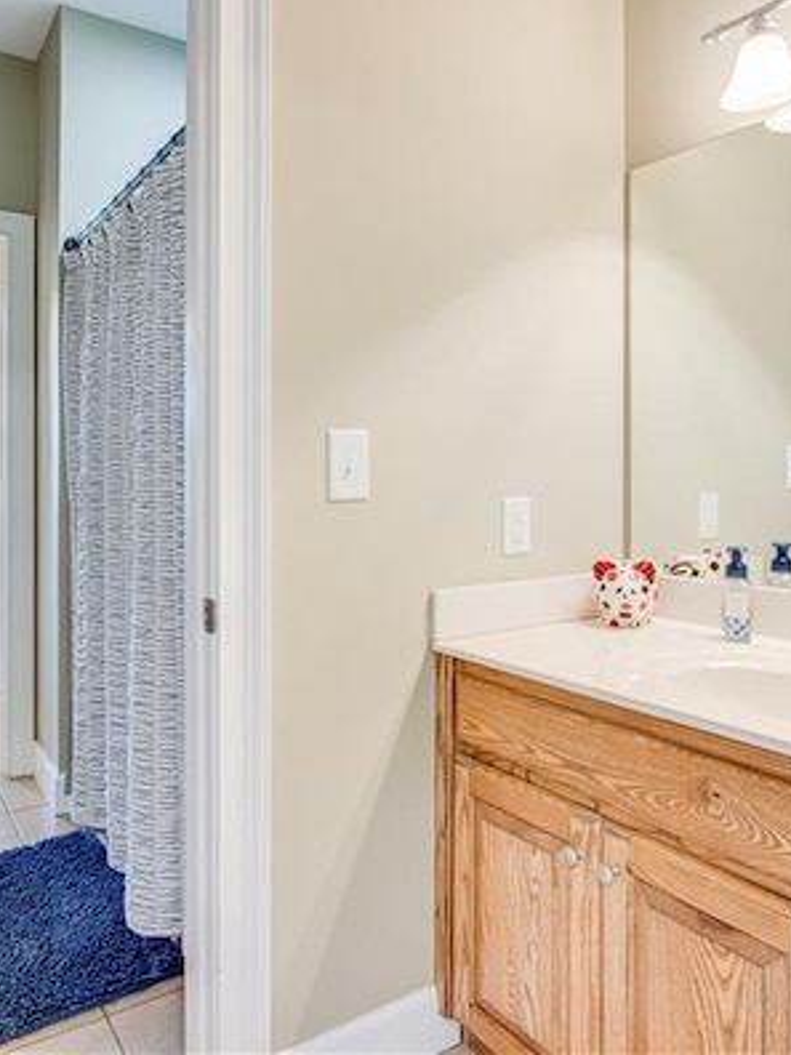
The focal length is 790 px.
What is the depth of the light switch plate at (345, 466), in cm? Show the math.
Endpoints: (348, 428), (348, 503)
True size ≈ 13.9 cm
Size in pixels = 503 - 428 = 75 px
Distance = focal length · true size / size in pixels = 790 · 13.9 / 75 = 146.4 cm
